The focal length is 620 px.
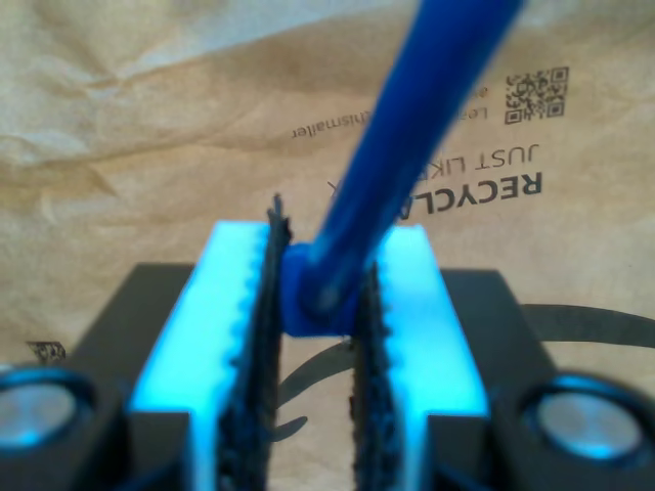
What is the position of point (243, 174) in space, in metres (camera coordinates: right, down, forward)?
(-0.035, -0.026, 0.236)

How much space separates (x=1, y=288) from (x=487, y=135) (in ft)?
0.680

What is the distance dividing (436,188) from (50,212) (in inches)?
5.99

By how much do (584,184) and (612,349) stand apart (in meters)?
0.104

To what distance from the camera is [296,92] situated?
0.220 meters

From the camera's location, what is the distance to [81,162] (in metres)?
0.227

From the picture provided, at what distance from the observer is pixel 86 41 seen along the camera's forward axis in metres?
0.209

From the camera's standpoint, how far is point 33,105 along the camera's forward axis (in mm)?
218

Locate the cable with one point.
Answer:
[408,132]

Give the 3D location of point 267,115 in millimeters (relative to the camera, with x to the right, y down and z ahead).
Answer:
(-24, -46, 224)

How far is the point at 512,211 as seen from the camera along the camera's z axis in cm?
26.6

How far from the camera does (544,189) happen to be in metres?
0.260

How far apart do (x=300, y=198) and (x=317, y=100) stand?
4.0 centimetres

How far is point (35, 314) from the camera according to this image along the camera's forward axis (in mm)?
276

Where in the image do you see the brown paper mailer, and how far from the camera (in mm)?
[122,122], 221 mm

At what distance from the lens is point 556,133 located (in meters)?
0.246
